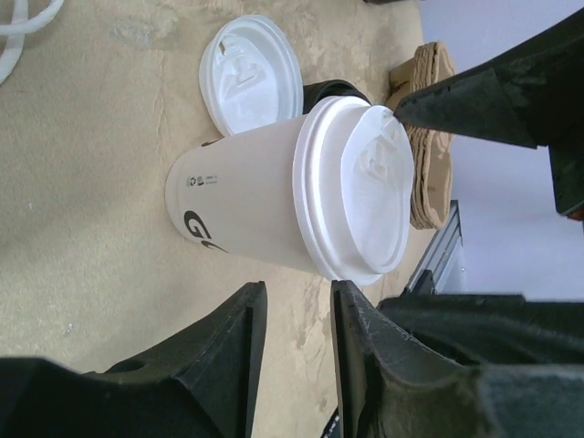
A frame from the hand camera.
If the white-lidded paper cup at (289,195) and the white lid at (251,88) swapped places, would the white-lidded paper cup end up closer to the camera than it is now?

No

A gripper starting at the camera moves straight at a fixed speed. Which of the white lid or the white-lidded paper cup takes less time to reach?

The white-lidded paper cup

